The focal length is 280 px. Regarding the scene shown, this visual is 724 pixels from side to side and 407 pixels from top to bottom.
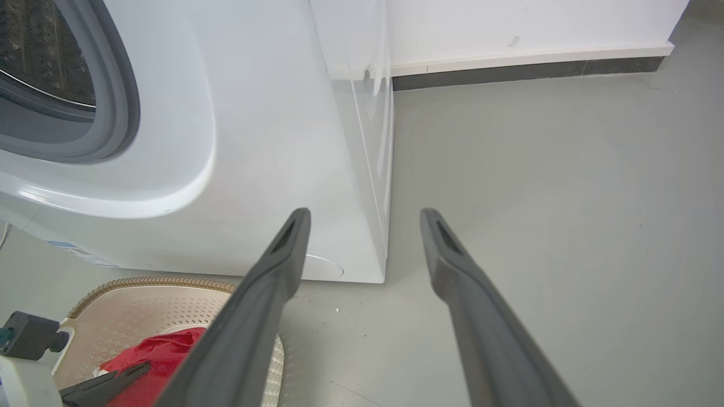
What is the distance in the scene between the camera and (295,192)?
26.7 cm

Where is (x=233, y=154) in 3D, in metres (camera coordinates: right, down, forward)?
(-0.105, -0.038, 0.231)

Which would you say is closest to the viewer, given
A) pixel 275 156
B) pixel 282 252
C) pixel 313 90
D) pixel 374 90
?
pixel 282 252

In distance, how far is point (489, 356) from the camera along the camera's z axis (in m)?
0.062

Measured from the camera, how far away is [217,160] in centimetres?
23.9

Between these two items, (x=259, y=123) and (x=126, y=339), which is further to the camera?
(x=126, y=339)

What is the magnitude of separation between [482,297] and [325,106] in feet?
0.500

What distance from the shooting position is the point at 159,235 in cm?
38.3

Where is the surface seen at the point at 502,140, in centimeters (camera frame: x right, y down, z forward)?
(32.5, -13.6, 63.1)

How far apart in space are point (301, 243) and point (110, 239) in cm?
49.7

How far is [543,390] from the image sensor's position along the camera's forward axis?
0.053 metres

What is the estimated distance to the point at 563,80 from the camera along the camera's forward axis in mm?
716

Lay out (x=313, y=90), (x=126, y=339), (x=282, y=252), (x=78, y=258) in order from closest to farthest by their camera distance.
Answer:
(x=282, y=252) → (x=313, y=90) → (x=126, y=339) → (x=78, y=258)

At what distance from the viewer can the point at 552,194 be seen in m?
0.527

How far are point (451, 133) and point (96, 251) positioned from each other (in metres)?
0.770

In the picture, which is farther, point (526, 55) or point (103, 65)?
point (526, 55)

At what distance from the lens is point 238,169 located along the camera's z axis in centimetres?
24.5

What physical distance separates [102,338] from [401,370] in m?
0.453

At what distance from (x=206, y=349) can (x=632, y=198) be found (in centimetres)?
68.7

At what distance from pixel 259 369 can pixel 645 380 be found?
522 millimetres

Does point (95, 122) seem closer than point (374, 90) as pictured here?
Yes

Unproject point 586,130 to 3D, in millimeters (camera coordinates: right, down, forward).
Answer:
(504, -154, 602)

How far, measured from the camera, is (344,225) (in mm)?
311
